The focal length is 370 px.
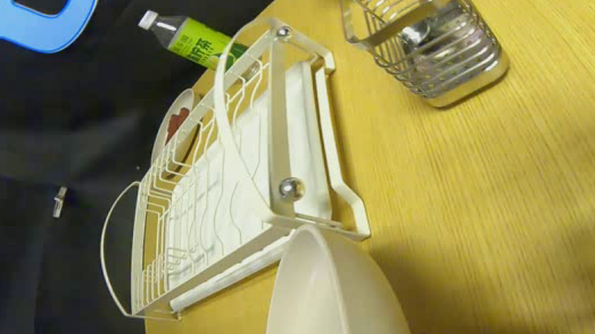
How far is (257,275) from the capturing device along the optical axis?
372 millimetres

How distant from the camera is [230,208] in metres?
0.435

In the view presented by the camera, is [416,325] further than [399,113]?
No

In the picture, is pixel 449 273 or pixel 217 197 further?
pixel 217 197

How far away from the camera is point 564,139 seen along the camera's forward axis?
0.172 meters

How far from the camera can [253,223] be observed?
39.0cm

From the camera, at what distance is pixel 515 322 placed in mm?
161

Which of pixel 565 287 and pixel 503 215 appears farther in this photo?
pixel 503 215

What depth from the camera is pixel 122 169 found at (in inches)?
43.87

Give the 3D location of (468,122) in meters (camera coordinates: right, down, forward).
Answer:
(0.113, -0.037, 0.232)

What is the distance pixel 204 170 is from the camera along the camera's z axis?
0.544m

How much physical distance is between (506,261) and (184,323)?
0.480 metres

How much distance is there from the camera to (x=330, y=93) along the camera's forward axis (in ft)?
1.239

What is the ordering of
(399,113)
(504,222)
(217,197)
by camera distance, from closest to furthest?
(504,222) < (399,113) < (217,197)

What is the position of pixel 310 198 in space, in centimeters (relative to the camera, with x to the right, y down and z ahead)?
(1.0, 3.1, 32.1)

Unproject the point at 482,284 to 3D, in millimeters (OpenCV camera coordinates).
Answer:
(105, 79, 186)

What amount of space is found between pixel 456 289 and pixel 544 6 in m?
0.244

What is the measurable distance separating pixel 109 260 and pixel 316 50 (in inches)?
37.16

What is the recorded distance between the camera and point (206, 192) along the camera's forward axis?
0.512m

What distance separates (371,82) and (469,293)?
0.746 ft

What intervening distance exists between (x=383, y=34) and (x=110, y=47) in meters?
0.789

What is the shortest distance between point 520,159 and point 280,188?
147 mm

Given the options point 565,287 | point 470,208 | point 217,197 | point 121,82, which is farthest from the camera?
point 121,82
